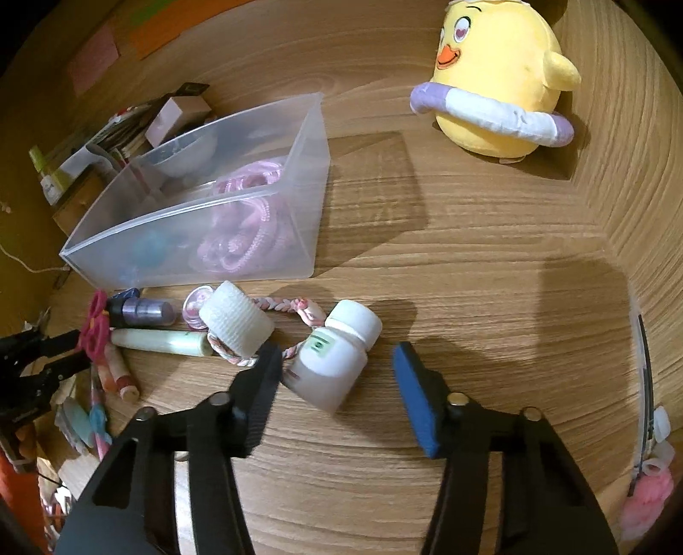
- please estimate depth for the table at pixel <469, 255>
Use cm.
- 15.2 cm
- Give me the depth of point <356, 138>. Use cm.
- 27.0 cm
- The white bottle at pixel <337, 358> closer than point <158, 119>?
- yep
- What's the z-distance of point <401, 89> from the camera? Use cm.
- 26.3 cm
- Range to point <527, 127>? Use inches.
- 4.9 in
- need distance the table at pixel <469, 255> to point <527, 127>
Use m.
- 0.107 m
